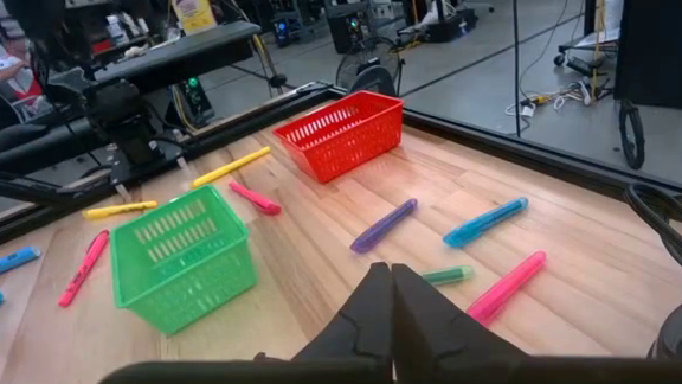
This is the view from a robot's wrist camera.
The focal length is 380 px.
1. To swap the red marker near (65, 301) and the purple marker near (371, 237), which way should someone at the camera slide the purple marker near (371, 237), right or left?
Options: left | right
left
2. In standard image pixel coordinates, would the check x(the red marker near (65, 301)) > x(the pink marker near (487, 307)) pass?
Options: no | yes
no
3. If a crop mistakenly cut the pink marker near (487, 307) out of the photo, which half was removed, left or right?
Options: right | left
right
